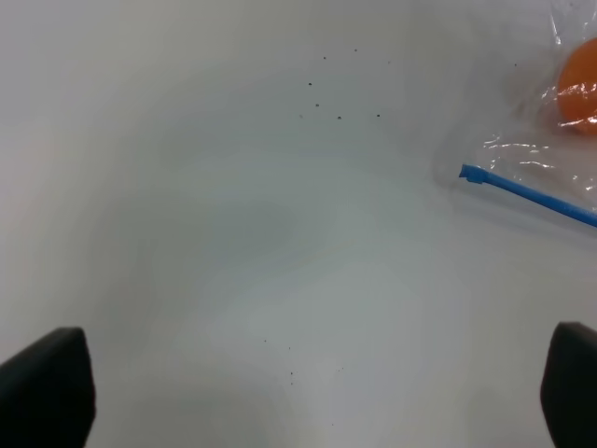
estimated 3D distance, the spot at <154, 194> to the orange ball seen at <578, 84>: 0.366 m
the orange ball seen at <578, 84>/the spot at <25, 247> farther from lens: the orange ball seen at <578, 84>
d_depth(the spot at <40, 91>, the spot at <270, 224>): 0.073 m
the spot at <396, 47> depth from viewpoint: 0.519 m
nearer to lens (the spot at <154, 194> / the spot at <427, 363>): the spot at <427, 363>
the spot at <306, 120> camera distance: 0.474 m
